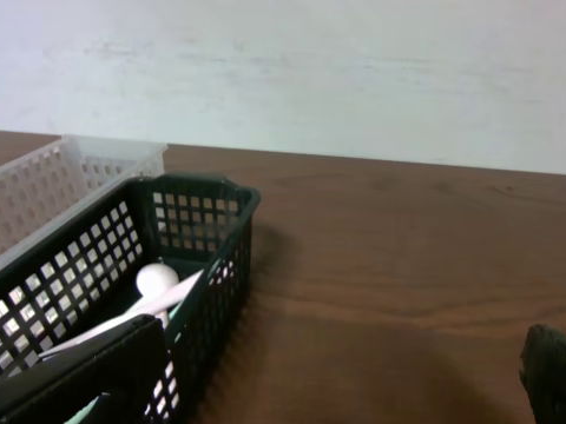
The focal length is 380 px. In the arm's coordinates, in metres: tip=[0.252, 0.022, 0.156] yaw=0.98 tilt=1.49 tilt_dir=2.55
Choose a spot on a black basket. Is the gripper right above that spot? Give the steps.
Black basket: pixel (209, 293)
Spot straight below the gripper: below the image
Offset right in the image ≈ -0.092 m
Offset up in the image ≈ 0.133 m
Image right, in the arm's axes = (cos(yaw), sin(yaw)) = (cos(0.98), sin(0.98)) = (0.557, 0.830)
Image up, in the arm's axes = (-sin(yaw), cos(yaw)) = (-0.830, 0.557)
Move = offset right · image right + offset up · image up = -0.092 · (0.557, 0.830) + 0.133 · (-0.830, 0.557) = (-0.162, -0.002) m
Goal = tip + move = (0.252, 0.022) + (-0.162, -0.002) = (0.090, 0.020) m
Distance to move = √((-0.162)² + (-0.002)²) = 0.162 m
Lined up (within 0.02 m)? 0.162 ≥ 0.02, so no
